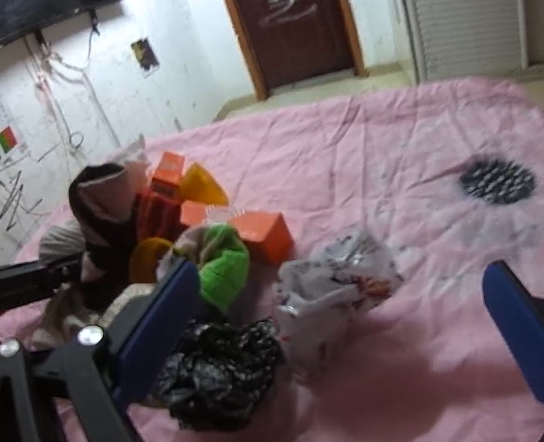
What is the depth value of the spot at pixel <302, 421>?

129 millimeters

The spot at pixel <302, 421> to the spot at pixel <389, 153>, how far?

200 millimeters

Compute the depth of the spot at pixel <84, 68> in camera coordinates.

1269 millimeters

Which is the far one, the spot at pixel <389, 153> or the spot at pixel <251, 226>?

the spot at pixel <389, 153>

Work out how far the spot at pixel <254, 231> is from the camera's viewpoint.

202 millimeters

